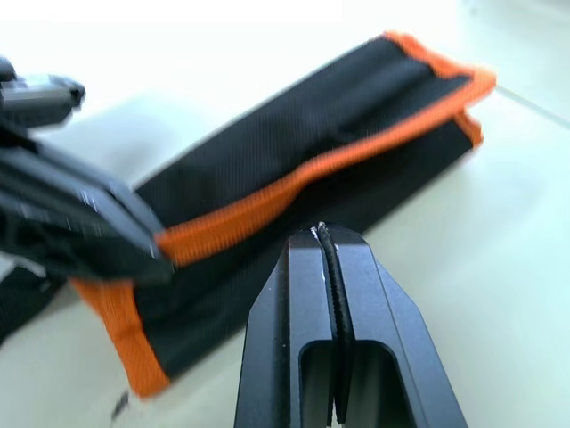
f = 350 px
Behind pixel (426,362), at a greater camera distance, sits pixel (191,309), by three inches.
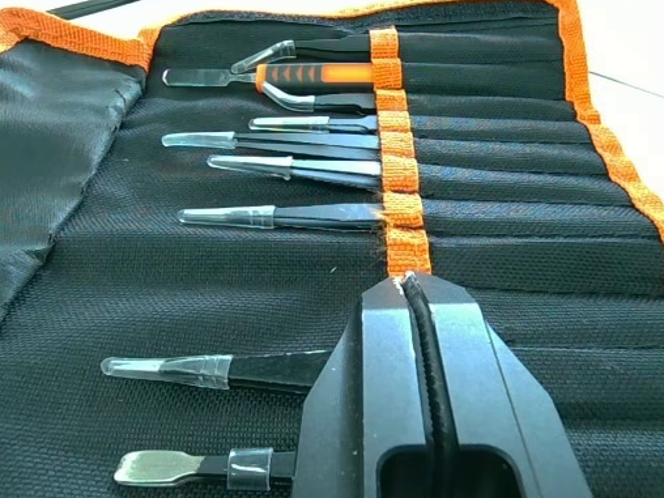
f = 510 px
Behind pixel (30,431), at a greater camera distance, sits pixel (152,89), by four inches.
